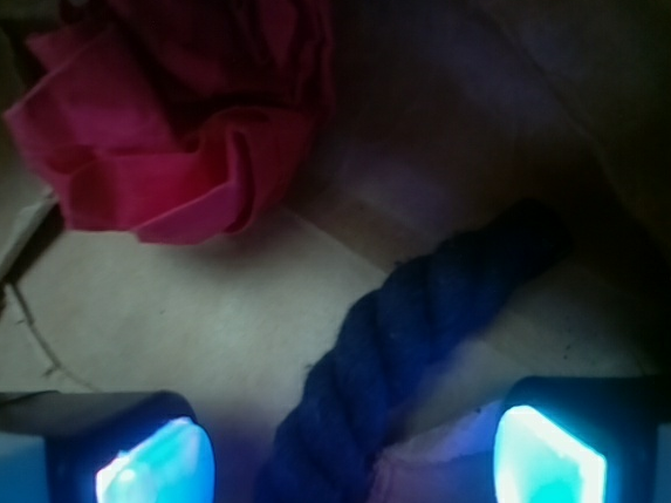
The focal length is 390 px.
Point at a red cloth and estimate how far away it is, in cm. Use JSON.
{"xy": [180, 122], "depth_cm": 5.7}
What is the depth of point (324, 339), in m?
0.083
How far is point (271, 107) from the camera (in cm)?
6.6
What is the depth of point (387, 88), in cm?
8.7
